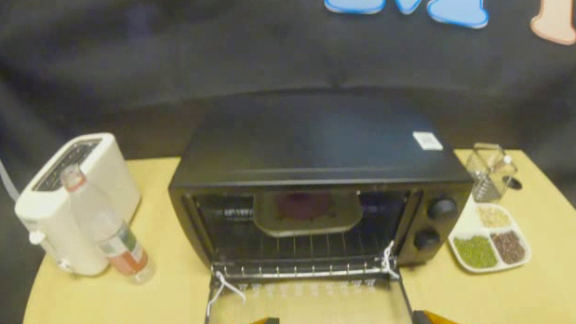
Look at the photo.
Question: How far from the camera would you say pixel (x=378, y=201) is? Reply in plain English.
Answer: The range from the camera to pixel (x=378, y=201) is 41 centimeters.

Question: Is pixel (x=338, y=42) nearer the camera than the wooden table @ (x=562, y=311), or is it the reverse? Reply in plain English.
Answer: Between pixel (x=338, y=42) and the wooden table @ (x=562, y=311), the one that comes first in depth is the wooden table @ (x=562, y=311).

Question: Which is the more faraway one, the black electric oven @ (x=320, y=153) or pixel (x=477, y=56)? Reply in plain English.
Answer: Comparing pixel (x=477, y=56) and the black electric oven @ (x=320, y=153), the more distant object is pixel (x=477, y=56).

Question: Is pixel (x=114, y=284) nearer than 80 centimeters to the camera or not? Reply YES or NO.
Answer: YES.

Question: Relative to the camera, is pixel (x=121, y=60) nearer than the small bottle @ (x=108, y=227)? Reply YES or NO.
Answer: NO.

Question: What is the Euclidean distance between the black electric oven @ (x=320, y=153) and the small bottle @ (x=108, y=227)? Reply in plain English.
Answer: The vector from the black electric oven @ (x=320, y=153) to the small bottle @ (x=108, y=227) has a length of 30 centimeters.

